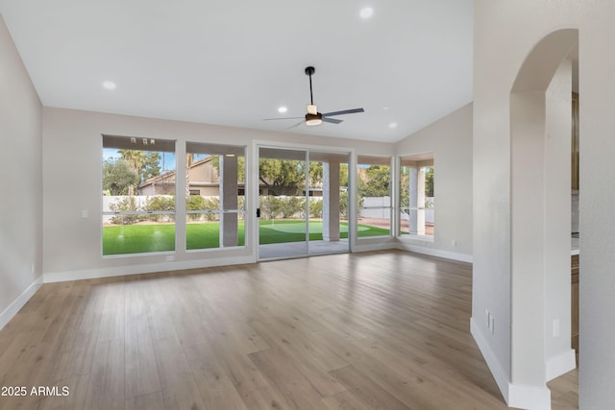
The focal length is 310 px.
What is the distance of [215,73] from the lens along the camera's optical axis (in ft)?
15.1

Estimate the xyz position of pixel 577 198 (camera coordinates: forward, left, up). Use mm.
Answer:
(3801, -3301, 82)

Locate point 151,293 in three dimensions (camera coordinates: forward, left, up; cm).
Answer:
(446, 224, -127)

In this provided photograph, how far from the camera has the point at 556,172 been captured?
2.29m

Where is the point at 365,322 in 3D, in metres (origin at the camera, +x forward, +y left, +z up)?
(3.37, -0.63, -1.27)

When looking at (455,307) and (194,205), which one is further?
(194,205)

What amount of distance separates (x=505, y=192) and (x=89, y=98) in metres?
5.76

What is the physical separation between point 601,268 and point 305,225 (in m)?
6.35

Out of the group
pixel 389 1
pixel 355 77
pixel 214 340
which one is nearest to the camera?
pixel 214 340

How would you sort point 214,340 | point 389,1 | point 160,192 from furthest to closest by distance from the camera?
point 160,192 > point 389,1 > point 214,340

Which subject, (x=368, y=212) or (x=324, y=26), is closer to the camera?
(x=324, y=26)

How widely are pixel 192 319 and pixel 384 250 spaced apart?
5701mm

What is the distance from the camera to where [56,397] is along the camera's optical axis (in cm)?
208

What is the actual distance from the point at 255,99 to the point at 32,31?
2.93 m

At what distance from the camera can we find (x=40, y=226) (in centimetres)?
482

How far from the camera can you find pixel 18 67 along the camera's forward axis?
3.88 metres

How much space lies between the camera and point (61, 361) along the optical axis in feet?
8.37

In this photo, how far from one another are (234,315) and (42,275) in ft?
11.8

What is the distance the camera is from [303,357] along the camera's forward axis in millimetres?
2613

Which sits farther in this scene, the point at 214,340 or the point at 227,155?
the point at 227,155

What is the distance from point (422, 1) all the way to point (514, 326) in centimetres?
346

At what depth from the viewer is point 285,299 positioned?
417cm

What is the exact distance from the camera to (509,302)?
6.75ft
